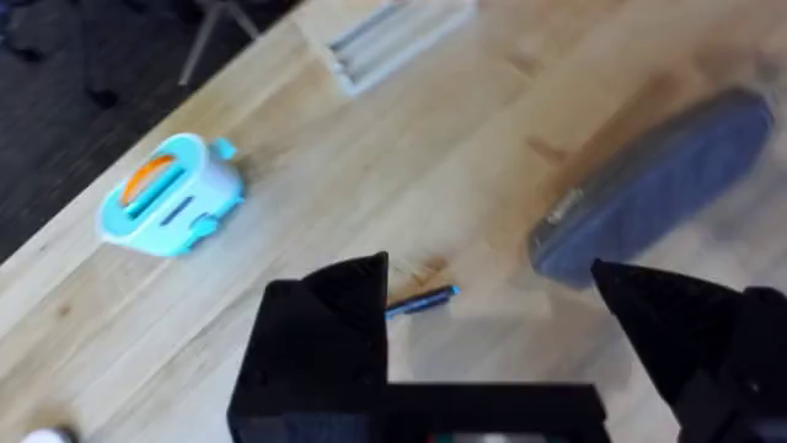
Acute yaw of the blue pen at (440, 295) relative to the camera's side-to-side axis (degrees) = 17
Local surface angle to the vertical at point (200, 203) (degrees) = 12
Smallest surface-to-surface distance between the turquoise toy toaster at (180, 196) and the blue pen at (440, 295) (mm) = 215
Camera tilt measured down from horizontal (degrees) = 70
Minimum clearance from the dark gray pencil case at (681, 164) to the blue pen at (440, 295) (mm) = 74
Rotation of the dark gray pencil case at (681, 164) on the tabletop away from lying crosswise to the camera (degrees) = 35
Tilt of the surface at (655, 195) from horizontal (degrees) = 64
